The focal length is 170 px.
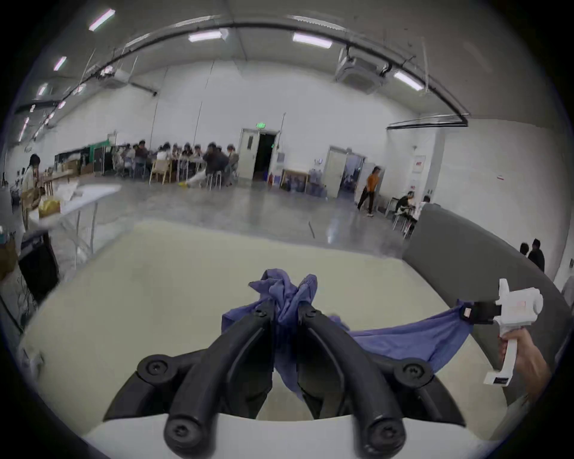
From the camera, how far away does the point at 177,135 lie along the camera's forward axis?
555.2 cm

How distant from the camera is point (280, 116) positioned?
18.803 feet

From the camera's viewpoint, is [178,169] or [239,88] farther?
[239,88]

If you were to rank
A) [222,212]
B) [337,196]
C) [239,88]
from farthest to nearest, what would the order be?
[337,196] > [239,88] > [222,212]

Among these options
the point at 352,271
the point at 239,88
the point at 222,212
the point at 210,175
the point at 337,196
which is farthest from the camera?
the point at 337,196

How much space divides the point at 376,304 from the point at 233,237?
85.4cm

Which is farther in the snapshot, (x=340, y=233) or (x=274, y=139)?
(x=274, y=139)

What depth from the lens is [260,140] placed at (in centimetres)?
623.0

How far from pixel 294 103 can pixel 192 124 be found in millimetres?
4273

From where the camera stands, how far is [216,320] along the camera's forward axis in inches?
17.80

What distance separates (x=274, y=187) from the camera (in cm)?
624.5

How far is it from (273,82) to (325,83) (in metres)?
2.115

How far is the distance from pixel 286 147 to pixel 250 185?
2.200 metres

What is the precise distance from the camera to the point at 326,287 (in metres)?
0.729

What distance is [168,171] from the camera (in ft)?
13.382

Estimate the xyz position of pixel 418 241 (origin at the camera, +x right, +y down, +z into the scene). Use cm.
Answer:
(98.2, 8.0, 102.8)

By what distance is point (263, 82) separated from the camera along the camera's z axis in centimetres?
505.9

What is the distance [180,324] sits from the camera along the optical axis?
395 millimetres

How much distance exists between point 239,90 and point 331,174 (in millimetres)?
5252

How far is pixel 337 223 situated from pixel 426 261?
108.69 inches

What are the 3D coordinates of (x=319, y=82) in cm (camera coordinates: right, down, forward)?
(130.3, -604.3, 514.2)

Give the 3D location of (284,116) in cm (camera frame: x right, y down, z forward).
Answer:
(-11.0, -447.8, 573.8)

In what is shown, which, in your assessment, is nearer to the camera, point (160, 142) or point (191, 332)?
point (191, 332)
